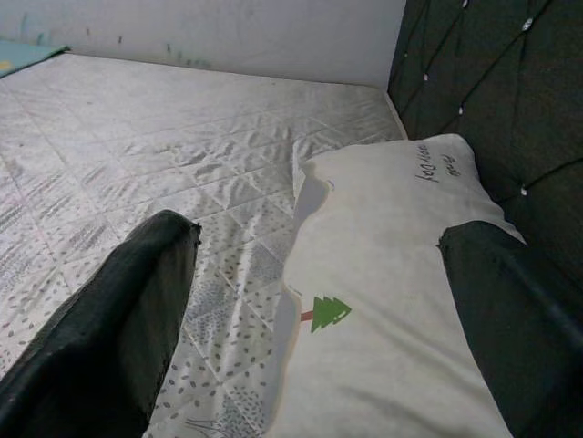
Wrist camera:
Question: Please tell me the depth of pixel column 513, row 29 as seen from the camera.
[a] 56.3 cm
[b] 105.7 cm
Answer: a

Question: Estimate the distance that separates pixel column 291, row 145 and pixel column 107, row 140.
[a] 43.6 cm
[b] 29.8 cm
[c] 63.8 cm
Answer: a

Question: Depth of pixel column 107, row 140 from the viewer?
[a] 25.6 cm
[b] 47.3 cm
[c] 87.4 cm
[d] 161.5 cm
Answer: c

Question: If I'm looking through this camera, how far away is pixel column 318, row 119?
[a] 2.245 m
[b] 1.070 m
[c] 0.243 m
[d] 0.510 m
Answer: b

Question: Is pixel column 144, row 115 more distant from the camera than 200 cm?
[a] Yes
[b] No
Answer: b

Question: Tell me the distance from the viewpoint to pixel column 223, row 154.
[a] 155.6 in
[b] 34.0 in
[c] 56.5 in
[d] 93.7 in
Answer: b

